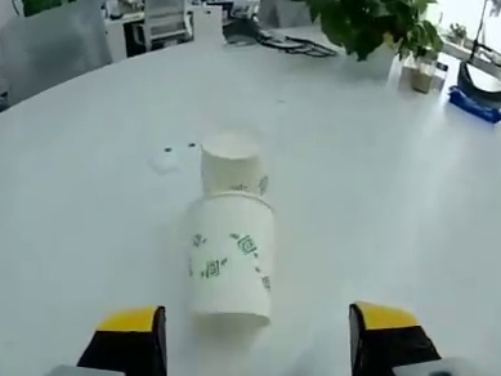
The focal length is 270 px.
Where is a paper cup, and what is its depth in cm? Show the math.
Position in the image: (231, 240)
Opposite edges: (189, 252), (272, 257)
Size in the image = √((272 − 189)² + (257 − 252)²) = 83 px
Real size ≈ 5.7 cm
Distance = focal length × real size / size in the image = 270 × 5.7 / 83 = 18.5 cm
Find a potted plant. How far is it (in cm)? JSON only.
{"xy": [366, 17], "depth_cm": 51.8}
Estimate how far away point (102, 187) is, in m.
0.30
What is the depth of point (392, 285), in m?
0.21
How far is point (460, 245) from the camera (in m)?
0.24
